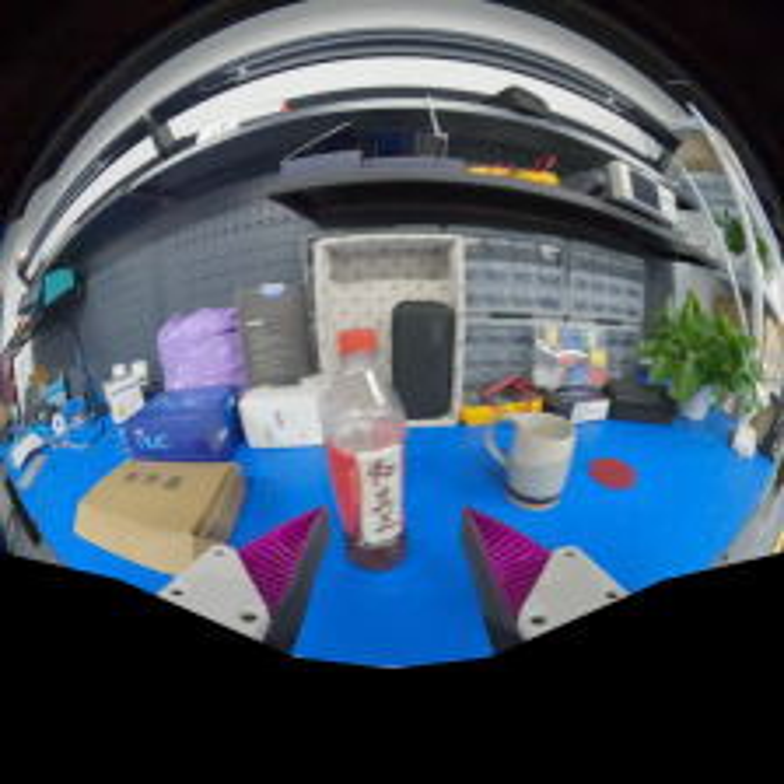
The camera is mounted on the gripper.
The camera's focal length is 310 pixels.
Operator: How far back from the lens is the white cup? Roughly is fine. Write numbers in words.
Robot: Three hundred thirteen millimetres.
Operator: How far back from the lens is the cardboard box? Roughly is fine. Write numbers in words.
Robot: Two hundred thirty-five millimetres.
Operator: How far back from the lens is the blue table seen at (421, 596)? Roughly is fine. Write numbers in words.
Robot: Two hundred thirty-seven millimetres.
Operator: How far back from the lens is the bottle? Roughly is fine. Write numbers in words.
Robot: Two hundred fifteen millimetres.
Operator: Please estimate how far the white cup seen at (537, 456) lies from the bottle seen at (365, 449). Roughly is fine. Write numbers in words.
Robot: Two hundred ten millimetres.
Operator: For a two-finger grasp, how wide is the bottle? Roughly is fine. Write numbers in words.
Robot: Fifty-eight millimetres.
